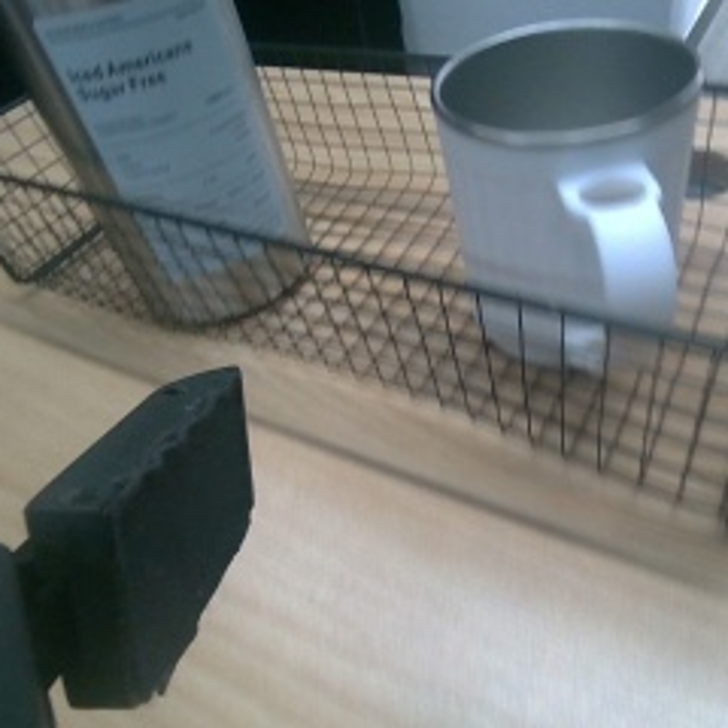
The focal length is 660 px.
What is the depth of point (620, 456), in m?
0.23
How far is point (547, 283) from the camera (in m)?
0.21
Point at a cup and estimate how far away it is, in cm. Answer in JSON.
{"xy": [565, 98], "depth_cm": 25.2}
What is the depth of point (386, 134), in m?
0.42
